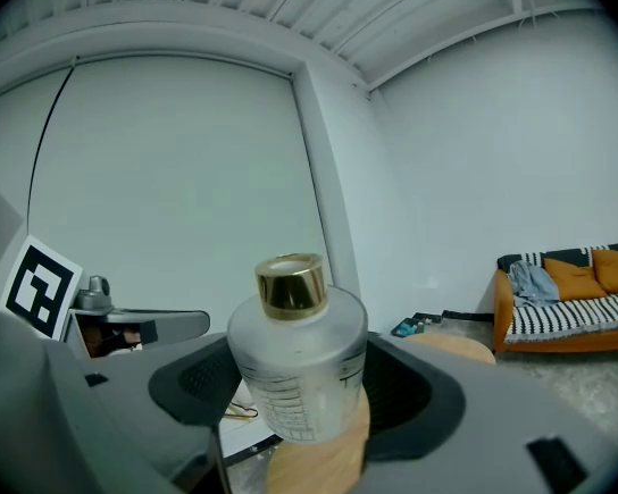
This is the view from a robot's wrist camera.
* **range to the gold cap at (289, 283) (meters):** 0.074
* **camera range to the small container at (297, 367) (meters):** 0.065
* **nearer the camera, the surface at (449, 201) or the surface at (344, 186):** surface at (344, 186)
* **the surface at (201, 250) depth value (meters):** 0.738
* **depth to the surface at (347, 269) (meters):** 1.137
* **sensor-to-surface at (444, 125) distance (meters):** 1.190
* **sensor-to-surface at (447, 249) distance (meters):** 1.451
